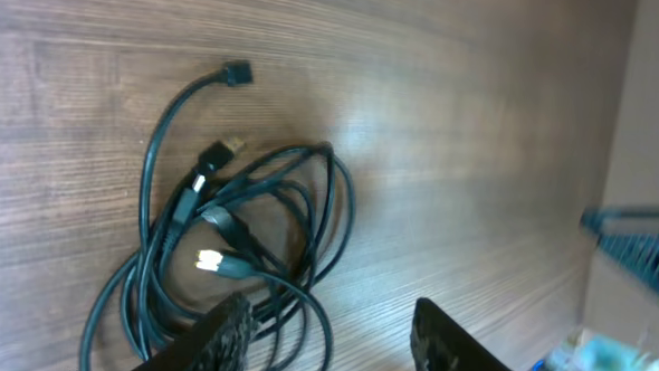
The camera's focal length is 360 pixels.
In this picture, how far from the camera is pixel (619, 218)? 299 mm
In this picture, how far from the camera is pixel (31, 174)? 196 mm
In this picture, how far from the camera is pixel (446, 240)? 439 mm
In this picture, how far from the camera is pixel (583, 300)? 803 mm
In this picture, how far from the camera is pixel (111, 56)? 208 mm
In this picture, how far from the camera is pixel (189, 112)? 239 mm
